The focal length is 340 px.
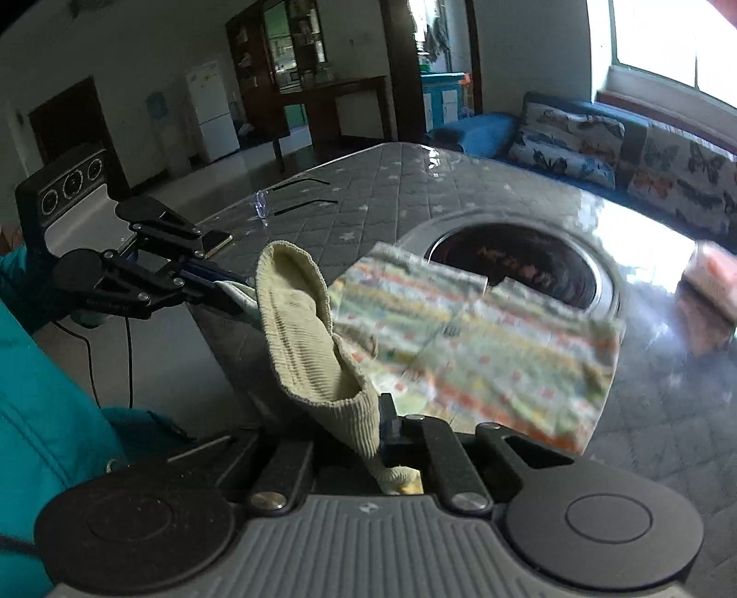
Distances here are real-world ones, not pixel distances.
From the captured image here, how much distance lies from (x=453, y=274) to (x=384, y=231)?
15.2cm

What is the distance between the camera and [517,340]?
0.324 m

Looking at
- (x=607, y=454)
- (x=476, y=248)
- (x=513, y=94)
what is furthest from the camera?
(x=513, y=94)

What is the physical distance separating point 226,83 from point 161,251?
5.134 m

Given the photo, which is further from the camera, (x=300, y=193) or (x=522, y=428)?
(x=300, y=193)

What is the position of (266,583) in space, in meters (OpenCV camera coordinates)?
(-0.014, 0.035, 0.034)

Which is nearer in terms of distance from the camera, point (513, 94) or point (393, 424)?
point (393, 424)

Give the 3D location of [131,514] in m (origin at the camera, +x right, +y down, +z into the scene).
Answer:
(-0.043, 0.035, 0.043)

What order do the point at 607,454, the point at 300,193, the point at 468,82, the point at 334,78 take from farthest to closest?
the point at 468,82, the point at 334,78, the point at 300,193, the point at 607,454

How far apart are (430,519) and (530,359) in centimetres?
29.0

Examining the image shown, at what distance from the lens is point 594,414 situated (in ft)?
0.797

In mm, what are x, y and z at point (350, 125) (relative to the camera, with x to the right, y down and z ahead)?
(-185, -1891, 2960)

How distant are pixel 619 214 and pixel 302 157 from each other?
3.372 meters

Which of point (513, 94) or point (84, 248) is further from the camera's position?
point (513, 94)

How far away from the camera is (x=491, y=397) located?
0.914 ft

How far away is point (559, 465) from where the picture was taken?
0.068 meters

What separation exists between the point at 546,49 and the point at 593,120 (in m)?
0.570

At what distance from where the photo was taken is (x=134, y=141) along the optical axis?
3.430 metres

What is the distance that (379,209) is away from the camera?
1.897ft

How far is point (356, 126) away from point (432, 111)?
0.830m

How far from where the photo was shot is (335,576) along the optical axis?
0.037 meters

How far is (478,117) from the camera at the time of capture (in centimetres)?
159.5

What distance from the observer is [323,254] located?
49.2 centimetres
